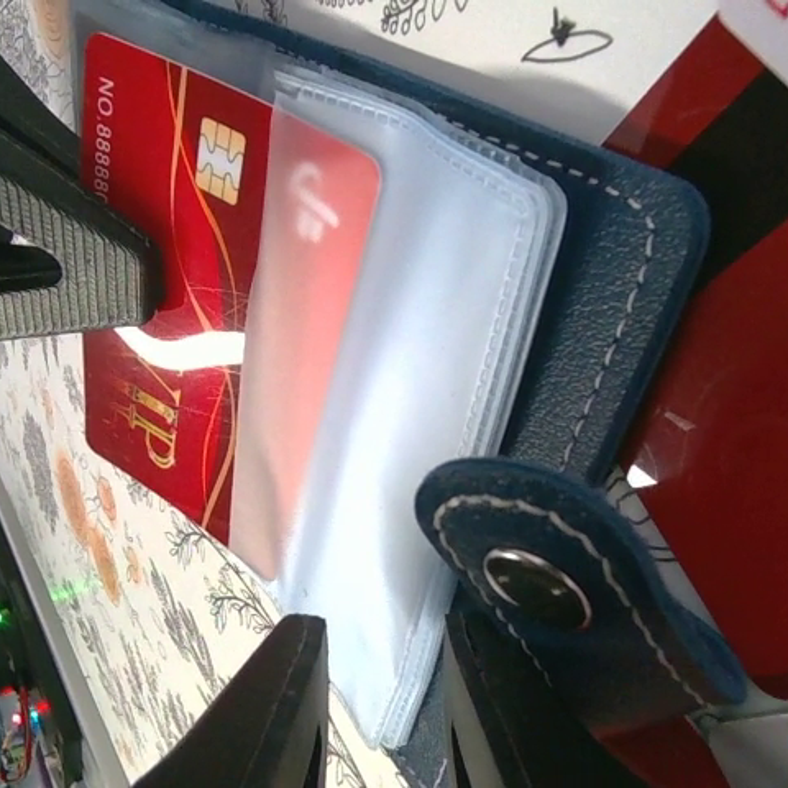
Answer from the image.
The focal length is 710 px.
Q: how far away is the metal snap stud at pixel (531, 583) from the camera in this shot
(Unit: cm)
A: ~7 cm.
